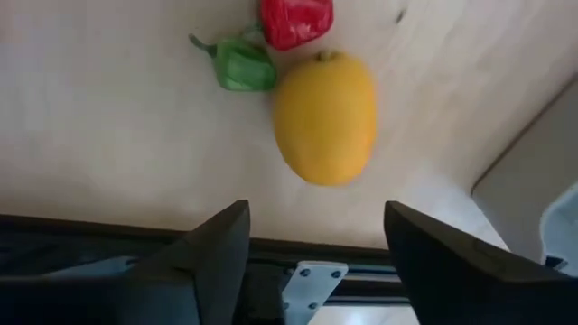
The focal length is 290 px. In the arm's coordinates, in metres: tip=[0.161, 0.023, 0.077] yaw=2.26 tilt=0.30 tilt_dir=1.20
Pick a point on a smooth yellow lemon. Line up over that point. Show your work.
Smooth yellow lemon: pixel (323, 114)
Where the gripper would land: (297, 148)
Gap right in the picture ≈ 0.012 m
Gap up in the picture ≈ 0.019 m
Picture right, in the arm's axes = (cos(yaw), sin(yaw)) = (cos(2.26), sin(2.26)) = (-0.636, 0.772)
Picture up, in the arm's axes = (-sin(yaw), cos(yaw)) = (-0.772, -0.636)
Move = gap right × picture right + gap up × picture up = 0.012 × (-0.636, 0.772) + 0.019 × (-0.772, -0.636) = (-0.022, -0.003) m
Goal = tip + move = (0.161, 0.023) + (-0.022, -0.003) = (0.139, 0.020) m
Distance to move = √((-0.022)² + (-0.003)²) = 0.022 m
Lined up already (within 0.02 m)? 0.022 ≥ 0.02, so no
